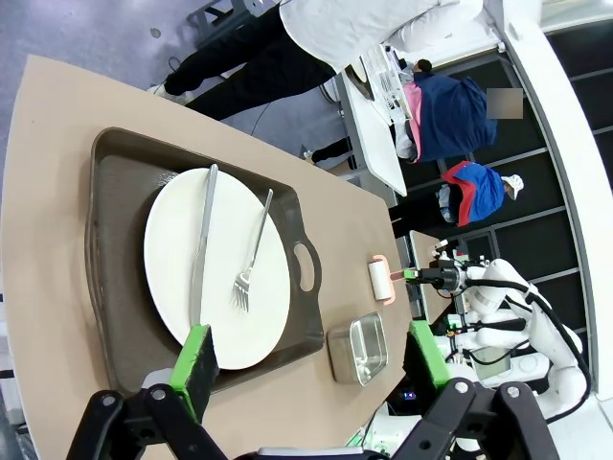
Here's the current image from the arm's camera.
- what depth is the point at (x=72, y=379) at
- ~239 mm.
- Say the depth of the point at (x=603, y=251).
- ~3129 mm.
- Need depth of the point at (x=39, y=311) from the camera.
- ~231 mm.
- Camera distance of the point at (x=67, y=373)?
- ~237 mm.
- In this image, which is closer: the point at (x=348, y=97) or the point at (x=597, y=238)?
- The point at (x=348, y=97).
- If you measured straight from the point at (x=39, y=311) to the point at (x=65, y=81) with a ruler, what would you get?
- ~245 mm.
